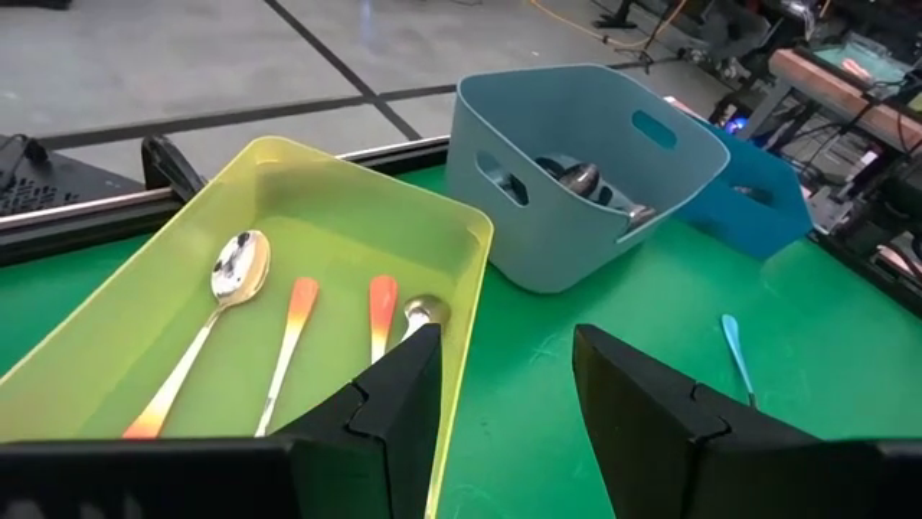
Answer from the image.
**For lining up with the shiny spoon bowl at (241, 265), which lateral direction is correct for the gripper?**
left

**Should the robot shift its gripper right or left to close the space between the gripper and the yellow bin at (356, 225)?**
left

**is the robot hand on the right or left of the orange-handled spoon at (306, 289) in this shot?**
right

